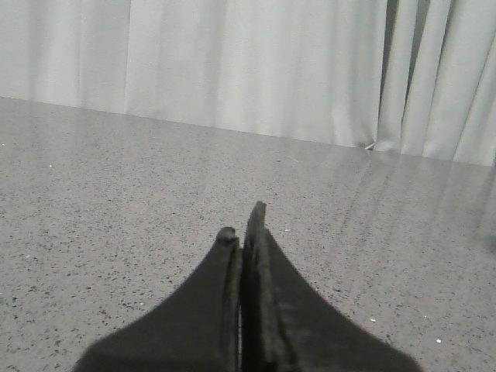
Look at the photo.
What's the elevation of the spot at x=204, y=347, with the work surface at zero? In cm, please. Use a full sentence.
Measured up from the work surface, the spot at x=204, y=347 is at 12.4 centimeters.
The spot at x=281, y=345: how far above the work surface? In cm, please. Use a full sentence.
Measured up from the work surface, the spot at x=281, y=345 is at 12.2 centimeters.
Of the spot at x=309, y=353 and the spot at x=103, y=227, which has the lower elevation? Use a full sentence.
Of the spot at x=309, y=353 and the spot at x=103, y=227, the spot at x=103, y=227 is lower.
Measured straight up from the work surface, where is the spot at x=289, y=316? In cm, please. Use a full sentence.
The spot at x=289, y=316 is 12.2 centimeters above the work surface.
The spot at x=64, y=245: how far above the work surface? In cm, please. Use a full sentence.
Measured up from the work surface, the spot at x=64, y=245 is at 0.0 centimeters.
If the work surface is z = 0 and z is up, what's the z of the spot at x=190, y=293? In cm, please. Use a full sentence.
Measured up from the work surface, the spot at x=190, y=293 is at 11.8 centimeters.
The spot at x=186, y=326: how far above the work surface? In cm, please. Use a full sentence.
Measured up from the work surface, the spot at x=186, y=326 is at 12.2 centimeters.
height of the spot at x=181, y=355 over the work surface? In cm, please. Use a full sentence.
The spot at x=181, y=355 is 12.5 centimeters above the work surface.
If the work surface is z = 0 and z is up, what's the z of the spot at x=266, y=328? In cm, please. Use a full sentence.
Relative to the work surface, the height of the spot at x=266, y=328 is 11.9 centimeters.
